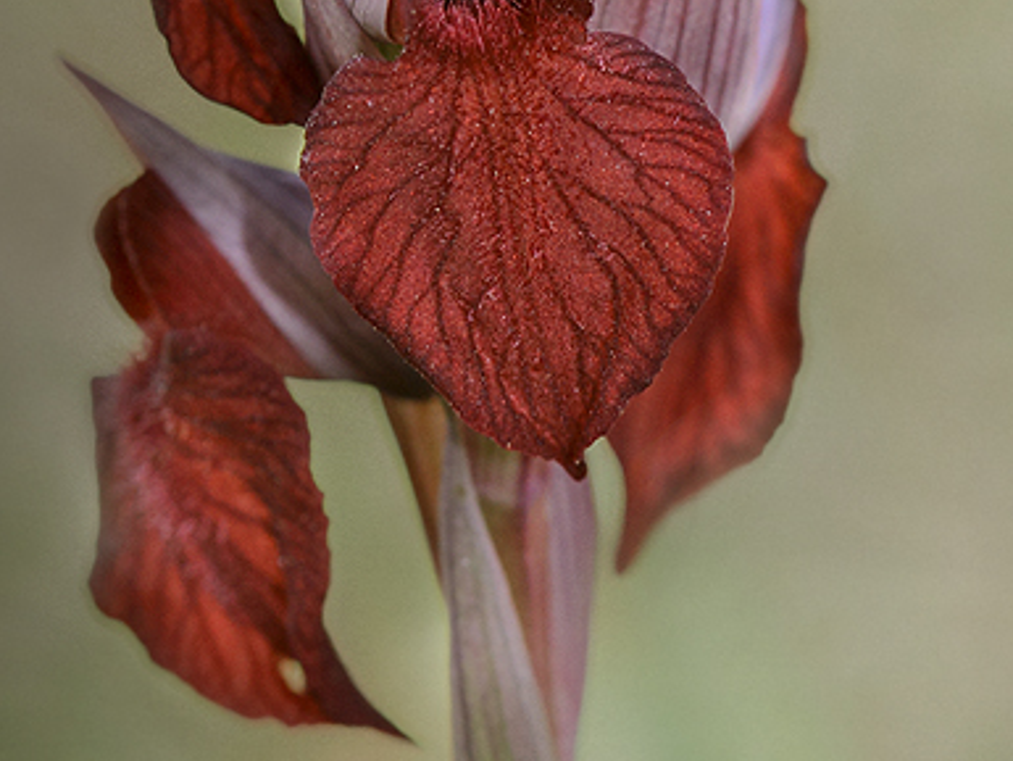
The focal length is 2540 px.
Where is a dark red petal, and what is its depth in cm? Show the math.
Pixel: (732, 333)
Edge pixels: (622, 564), (801, 17)
Size in pixels = sqrt((801 - 622)^2 + (564 - 17)^2) = 576 px
True size: about 3.4 cm
Distance from the camera = focal length * true size / size in pixels = 2540 * 3.4 / 576 = 15.0 cm
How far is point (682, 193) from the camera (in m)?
0.112
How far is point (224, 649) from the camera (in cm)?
13.6
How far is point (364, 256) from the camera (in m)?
0.110
